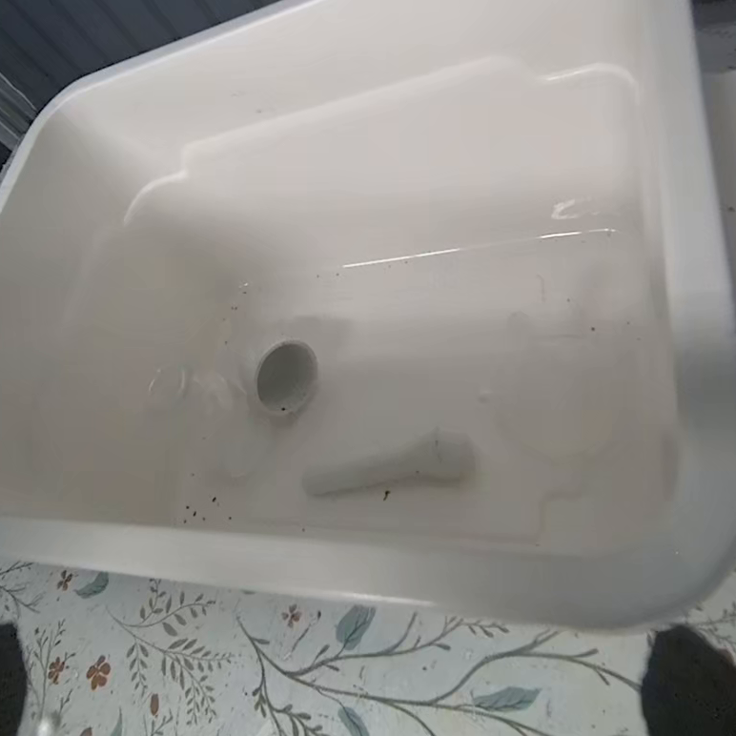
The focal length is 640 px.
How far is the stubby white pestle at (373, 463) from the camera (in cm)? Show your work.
True size ≈ 9.6 cm
Edges: (309, 469), (473, 454)
Size in pixels = √((473 − 309)² + (469 − 454)²) = 165 px
Depth = focal length × true size / size in pixels = 640 × 9.6 / 165 = 37.2 cm
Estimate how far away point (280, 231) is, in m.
0.424
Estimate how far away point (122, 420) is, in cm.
37.0
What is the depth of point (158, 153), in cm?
38.4
